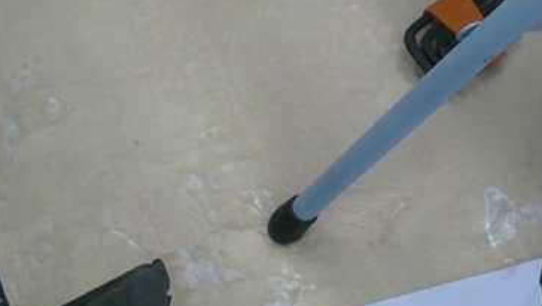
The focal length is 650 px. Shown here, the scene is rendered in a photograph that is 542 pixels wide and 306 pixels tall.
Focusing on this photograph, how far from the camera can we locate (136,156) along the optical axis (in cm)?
36.1

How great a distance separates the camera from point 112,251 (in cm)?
34.7

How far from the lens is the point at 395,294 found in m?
0.334

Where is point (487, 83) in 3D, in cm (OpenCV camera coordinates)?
(12.8, -4.1, 36.7)

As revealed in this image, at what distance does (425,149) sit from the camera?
0.357 m

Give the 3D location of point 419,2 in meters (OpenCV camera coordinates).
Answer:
(0.091, -0.093, 0.384)

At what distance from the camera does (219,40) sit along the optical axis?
380 millimetres

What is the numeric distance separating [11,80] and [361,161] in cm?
20.9

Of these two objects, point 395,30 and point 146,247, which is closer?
point 146,247

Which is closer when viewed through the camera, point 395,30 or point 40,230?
point 40,230

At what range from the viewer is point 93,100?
37.1 cm

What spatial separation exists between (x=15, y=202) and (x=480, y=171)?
0.813 ft

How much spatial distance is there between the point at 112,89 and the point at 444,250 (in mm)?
202

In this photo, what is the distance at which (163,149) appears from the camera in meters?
0.362

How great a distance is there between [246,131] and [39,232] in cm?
11.7

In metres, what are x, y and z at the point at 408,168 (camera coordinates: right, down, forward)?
(0.077, 0.009, 0.354)

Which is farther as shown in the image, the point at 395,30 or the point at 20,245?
the point at 395,30

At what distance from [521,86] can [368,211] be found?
120 mm

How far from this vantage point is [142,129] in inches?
14.38

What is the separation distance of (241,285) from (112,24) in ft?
0.549

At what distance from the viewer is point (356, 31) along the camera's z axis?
1.243ft
